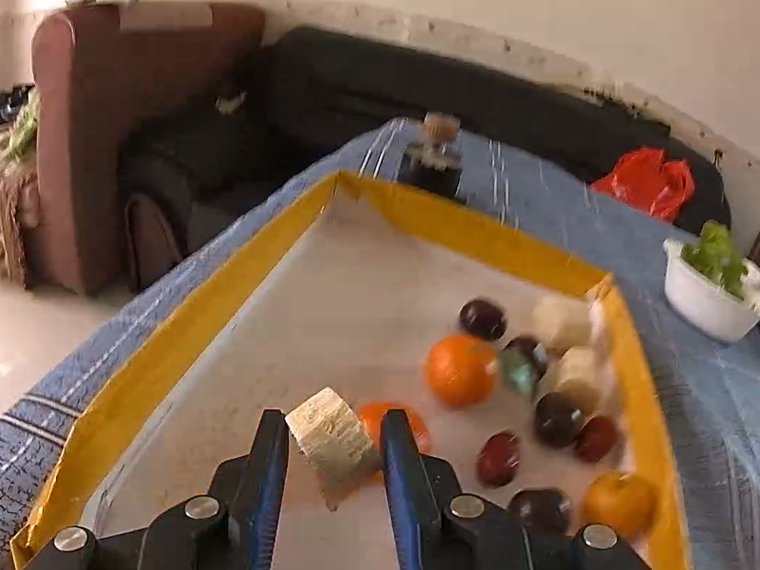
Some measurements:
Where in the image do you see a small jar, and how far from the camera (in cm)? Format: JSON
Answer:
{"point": [438, 148], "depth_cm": 39}
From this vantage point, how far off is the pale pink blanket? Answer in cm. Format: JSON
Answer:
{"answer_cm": null}
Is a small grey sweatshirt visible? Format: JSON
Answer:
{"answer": false}
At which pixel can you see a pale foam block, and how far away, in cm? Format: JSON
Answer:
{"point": [334, 447], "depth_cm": 10}
